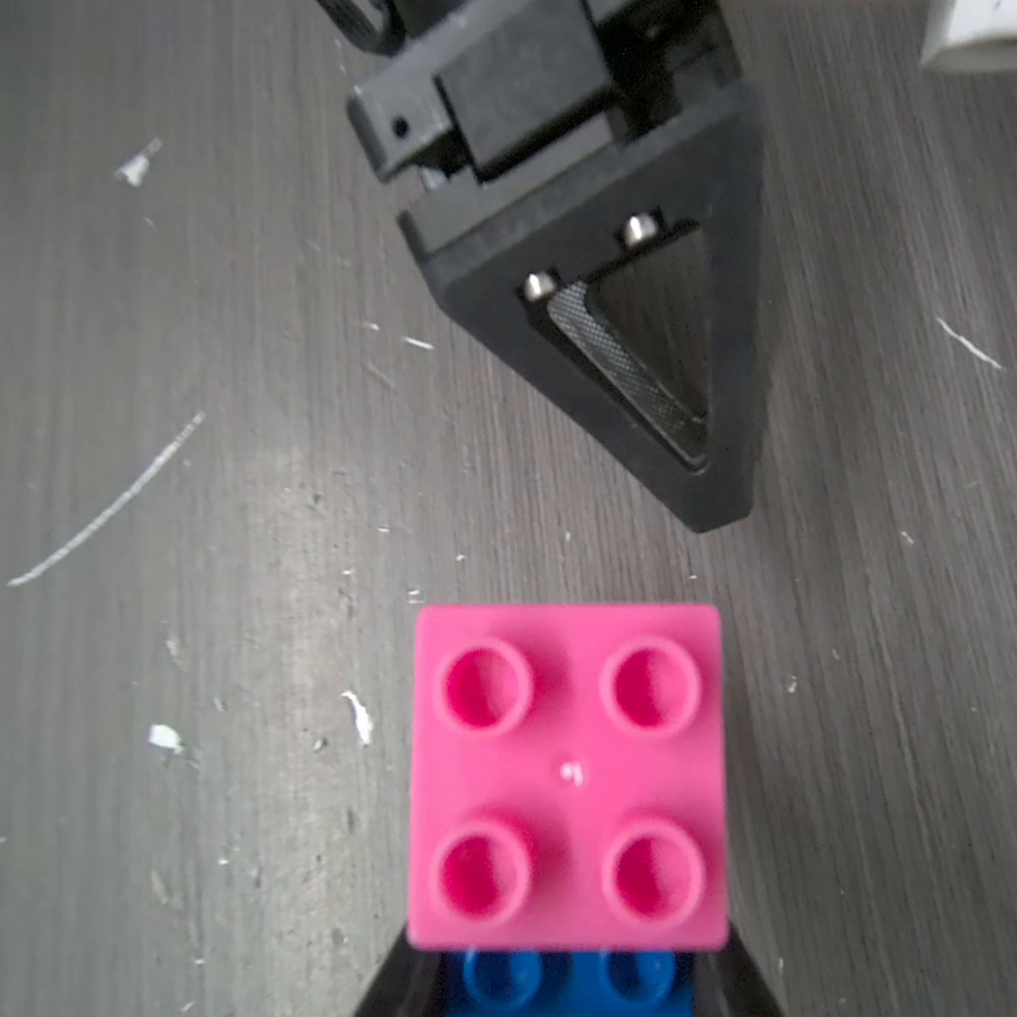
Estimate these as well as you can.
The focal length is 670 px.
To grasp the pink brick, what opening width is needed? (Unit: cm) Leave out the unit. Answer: 3.3
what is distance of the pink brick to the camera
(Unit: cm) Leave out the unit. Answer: 7.2
